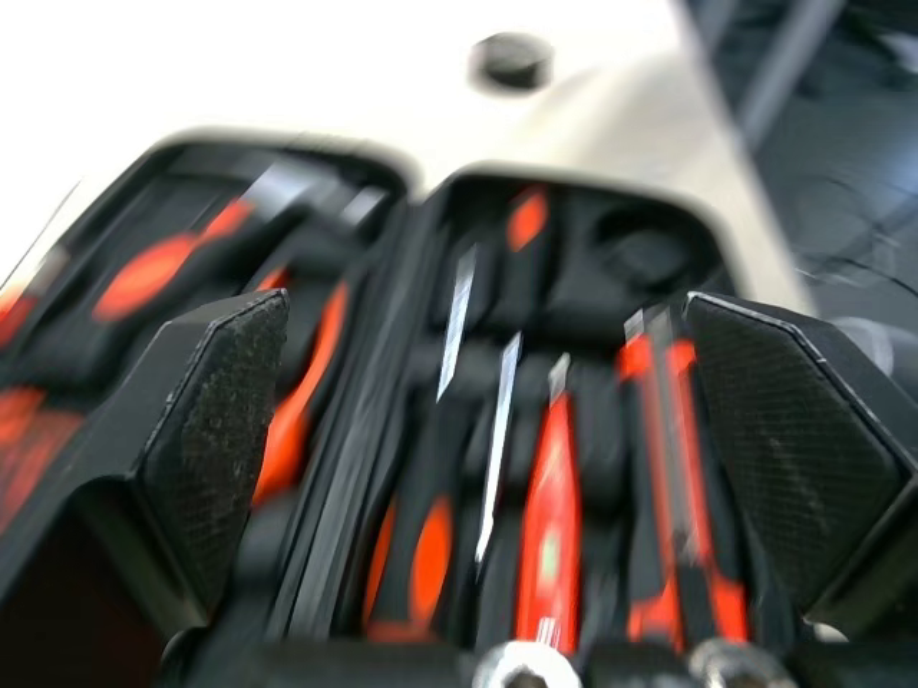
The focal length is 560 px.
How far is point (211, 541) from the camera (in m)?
0.07
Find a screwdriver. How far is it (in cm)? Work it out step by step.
Position in the image: (550, 559)
Edges: (527, 502), (580, 504)
Apparent size = √((580 − 527)² + (504 − 502)²) = 53 px
Physical size ≈ 1.7 cm
Distance from the camera = focal length × physical size / apparent size = 560 × 1.7 / 53 = 18.0 cm
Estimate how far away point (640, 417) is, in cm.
20.2
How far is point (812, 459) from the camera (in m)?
0.07
